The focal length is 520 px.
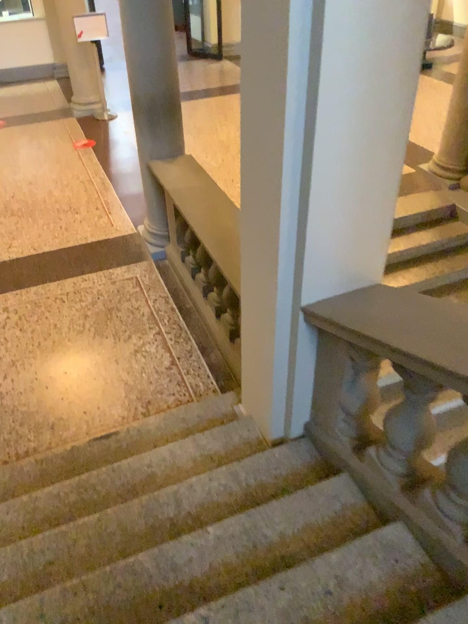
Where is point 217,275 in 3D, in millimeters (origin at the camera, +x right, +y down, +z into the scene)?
(-112, -209, 3609)

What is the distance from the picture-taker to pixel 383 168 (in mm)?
1759

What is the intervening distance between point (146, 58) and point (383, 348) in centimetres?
319

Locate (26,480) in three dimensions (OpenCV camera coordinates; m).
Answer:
(-1.06, 0.90, 2.65)

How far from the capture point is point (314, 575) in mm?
1744

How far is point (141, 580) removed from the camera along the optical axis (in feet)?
6.03

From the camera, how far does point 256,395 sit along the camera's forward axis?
2.62 metres

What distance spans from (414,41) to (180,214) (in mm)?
2232

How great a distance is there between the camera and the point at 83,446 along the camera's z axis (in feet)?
9.53

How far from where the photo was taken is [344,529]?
1967mm

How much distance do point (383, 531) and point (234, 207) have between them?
222cm

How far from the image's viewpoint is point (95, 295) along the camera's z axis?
4242 millimetres

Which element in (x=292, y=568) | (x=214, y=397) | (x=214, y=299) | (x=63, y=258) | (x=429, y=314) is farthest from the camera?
(x=63, y=258)

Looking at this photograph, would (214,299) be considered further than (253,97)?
Yes

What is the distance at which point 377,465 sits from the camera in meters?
2.06

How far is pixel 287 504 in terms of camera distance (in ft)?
6.90

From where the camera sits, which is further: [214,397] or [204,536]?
[214,397]

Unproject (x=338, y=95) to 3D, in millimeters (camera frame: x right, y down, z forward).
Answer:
(320, -636, 1562)

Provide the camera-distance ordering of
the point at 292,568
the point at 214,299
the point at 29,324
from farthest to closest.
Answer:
1. the point at 29,324
2. the point at 214,299
3. the point at 292,568

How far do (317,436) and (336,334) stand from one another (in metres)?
0.76

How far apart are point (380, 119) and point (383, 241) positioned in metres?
0.45

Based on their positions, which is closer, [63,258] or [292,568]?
[292,568]

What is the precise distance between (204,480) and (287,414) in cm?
49
